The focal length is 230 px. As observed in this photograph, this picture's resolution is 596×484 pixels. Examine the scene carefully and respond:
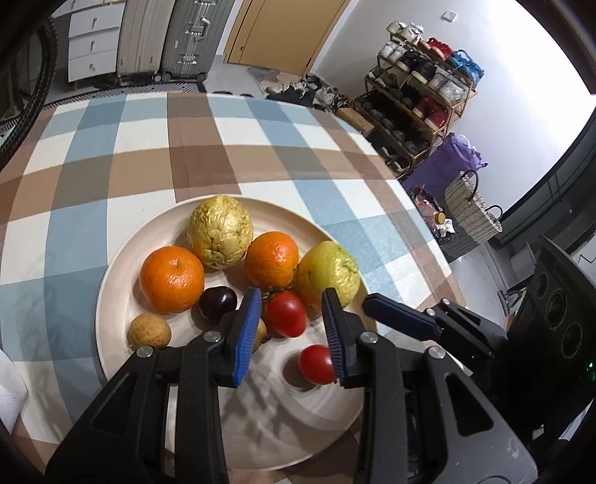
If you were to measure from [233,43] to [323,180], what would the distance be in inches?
73.83

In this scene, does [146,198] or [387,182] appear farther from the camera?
[387,182]

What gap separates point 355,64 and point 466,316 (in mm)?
2114

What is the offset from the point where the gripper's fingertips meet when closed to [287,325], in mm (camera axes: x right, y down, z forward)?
(-3, 23, 8)

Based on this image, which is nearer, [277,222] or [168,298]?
[168,298]

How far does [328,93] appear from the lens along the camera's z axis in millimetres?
1549

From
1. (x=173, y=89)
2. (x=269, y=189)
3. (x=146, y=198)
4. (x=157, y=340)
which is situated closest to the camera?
(x=157, y=340)

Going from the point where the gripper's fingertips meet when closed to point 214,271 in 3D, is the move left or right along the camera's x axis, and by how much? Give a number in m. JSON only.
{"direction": "left", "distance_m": 0.056}

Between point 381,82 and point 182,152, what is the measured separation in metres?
1.488

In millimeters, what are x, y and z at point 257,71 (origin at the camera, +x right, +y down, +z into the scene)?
(-292, -1378, 1572)

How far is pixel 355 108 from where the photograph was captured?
1397mm

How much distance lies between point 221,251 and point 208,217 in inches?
0.88

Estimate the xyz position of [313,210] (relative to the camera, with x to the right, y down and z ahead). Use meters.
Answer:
(0.022, -0.026, 0.244)

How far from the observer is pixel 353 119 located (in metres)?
1.241

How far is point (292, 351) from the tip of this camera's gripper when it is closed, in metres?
0.055

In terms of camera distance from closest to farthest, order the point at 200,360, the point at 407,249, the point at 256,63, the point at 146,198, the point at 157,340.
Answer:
1. the point at 200,360
2. the point at 157,340
3. the point at 146,198
4. the point at 407,249
5. the point at 256,63

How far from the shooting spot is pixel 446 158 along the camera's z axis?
99.0 centimetres

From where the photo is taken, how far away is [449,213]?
2.760 feet

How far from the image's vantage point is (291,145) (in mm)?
299

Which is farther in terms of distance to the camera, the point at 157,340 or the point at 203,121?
the point at 203,121

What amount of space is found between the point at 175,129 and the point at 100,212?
13.9cm

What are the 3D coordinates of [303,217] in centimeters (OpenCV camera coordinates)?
(0.9, -1.4, 18.9)

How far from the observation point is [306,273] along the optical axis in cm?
15.4

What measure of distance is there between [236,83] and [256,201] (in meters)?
1.548

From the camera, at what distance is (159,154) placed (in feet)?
0.655

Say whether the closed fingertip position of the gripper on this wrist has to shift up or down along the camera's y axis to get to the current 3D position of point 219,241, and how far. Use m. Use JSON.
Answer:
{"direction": "up", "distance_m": 0.031}

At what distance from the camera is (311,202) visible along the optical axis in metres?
0.250
